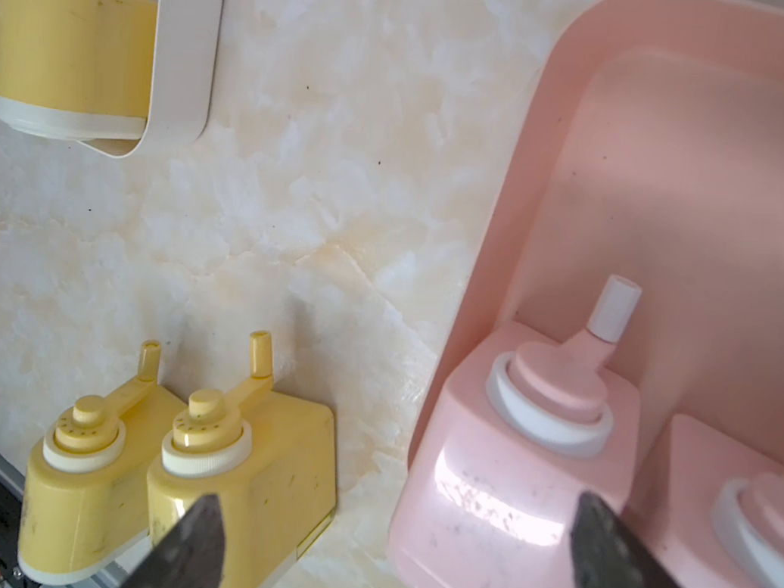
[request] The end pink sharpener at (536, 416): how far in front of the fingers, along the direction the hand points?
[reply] 3.7 cm.
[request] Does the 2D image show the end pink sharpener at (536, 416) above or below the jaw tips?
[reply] Above.
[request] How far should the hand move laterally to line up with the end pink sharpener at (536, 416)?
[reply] Right 3.5 cm.
